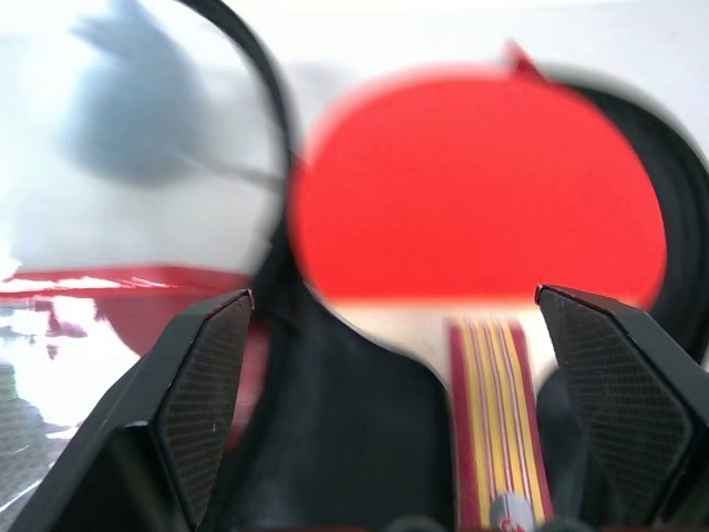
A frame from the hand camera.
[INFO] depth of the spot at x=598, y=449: 3 in
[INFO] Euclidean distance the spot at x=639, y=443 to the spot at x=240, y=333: 3 in
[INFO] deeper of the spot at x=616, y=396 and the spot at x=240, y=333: The spot at x=240, y=333
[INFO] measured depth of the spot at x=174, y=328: 3 in
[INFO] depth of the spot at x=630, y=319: 3 in
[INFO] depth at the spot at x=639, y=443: 3 in
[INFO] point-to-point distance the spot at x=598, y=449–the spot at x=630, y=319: 1 in
